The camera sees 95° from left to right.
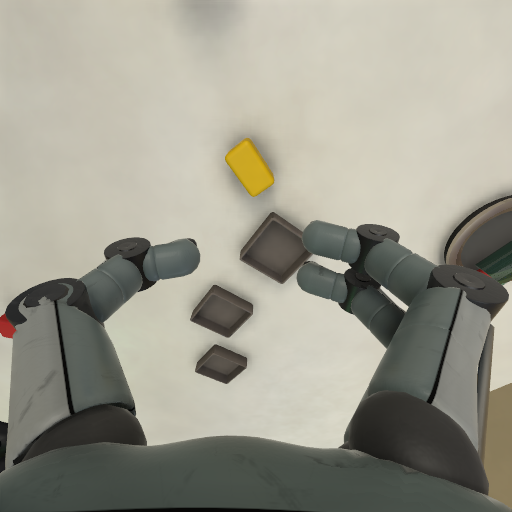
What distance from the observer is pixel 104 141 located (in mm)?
245

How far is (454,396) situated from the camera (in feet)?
0.14

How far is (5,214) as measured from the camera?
0.29 m

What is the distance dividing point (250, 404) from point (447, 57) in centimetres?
63.8

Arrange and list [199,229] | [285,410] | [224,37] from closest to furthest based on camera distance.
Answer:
1. [224,37]
2. [199,229]
3. [285,410]

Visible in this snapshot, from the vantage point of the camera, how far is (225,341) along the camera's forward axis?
417 millimetres

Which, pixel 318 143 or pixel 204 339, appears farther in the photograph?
pixel 204 339

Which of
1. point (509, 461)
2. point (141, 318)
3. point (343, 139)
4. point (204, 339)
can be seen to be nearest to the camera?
point (343, 139)

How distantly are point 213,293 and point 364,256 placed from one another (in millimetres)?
264

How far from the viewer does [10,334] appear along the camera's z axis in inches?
13.98

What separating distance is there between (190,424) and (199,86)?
2.331 ft

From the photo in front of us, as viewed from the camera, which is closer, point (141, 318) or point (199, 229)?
point (199, 229)

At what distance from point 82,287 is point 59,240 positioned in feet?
1.02

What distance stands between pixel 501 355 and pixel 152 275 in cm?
61.1

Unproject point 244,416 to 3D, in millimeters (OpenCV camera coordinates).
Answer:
(-28, 391, 570)

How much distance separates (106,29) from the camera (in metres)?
0.20

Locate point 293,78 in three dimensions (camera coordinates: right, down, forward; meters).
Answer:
(0.034, -0.162, 0.213)

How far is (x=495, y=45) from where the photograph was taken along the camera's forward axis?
19.9cm

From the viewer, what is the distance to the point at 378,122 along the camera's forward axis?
0.23m

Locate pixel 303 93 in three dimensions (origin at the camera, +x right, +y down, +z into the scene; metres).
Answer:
(0.045, -0.152, 0.219)

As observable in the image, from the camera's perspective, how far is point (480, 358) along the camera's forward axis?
0.183 ft

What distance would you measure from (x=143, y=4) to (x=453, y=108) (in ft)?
0.95

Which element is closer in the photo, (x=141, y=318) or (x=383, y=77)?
(x=383, y=77)
